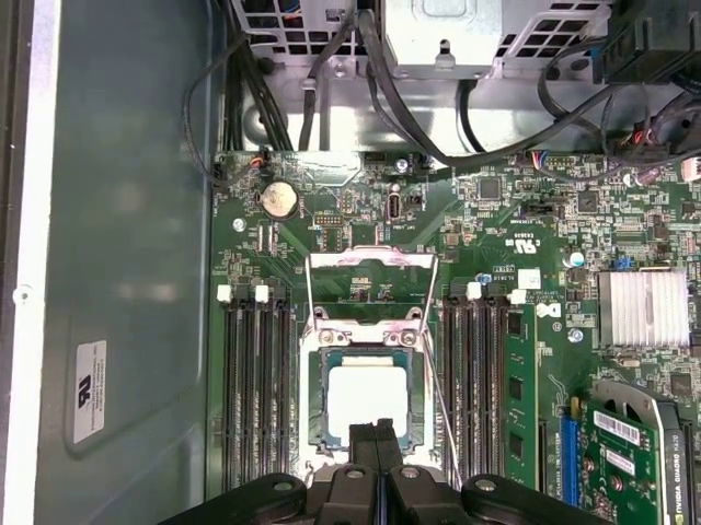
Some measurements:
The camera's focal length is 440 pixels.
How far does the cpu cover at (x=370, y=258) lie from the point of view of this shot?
0.25 m
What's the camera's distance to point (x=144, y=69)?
0.17 m
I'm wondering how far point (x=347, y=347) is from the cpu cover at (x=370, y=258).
0.05 m
